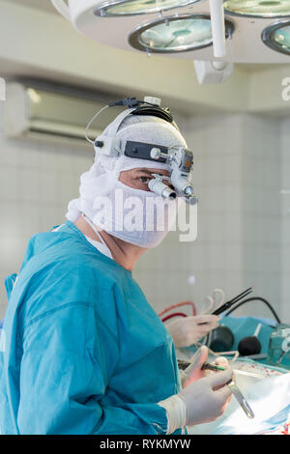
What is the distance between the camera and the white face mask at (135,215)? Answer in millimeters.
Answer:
1868mm
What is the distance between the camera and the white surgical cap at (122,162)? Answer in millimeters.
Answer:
1857mm
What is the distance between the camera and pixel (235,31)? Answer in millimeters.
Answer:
2094mm
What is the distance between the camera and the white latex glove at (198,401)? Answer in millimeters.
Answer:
1791mm
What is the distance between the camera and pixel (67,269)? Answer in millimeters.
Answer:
1692mm
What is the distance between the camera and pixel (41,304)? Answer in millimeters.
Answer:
1660mm
